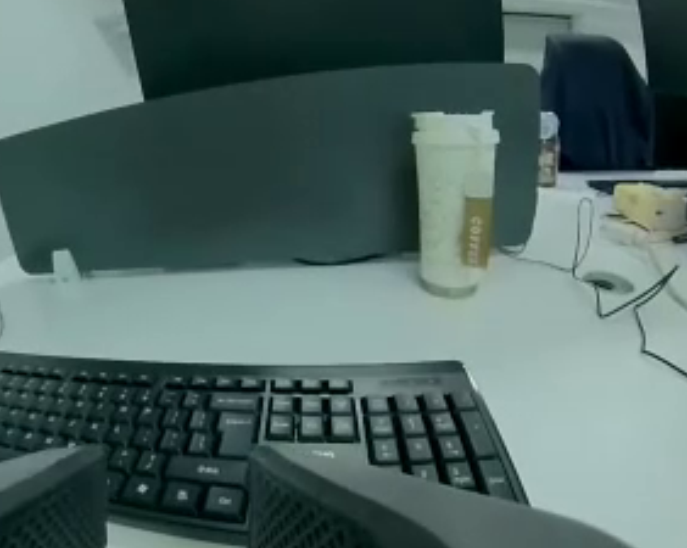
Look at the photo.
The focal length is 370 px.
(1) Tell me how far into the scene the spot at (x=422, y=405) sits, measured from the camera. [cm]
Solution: 25.8 centimeters
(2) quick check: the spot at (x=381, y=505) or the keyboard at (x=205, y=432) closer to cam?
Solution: The spot at (x=381, y=505)
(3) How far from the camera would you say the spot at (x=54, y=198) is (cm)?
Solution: 42.7 centimeters
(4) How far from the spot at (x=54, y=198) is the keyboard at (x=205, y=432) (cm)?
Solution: 45.5 centimeters
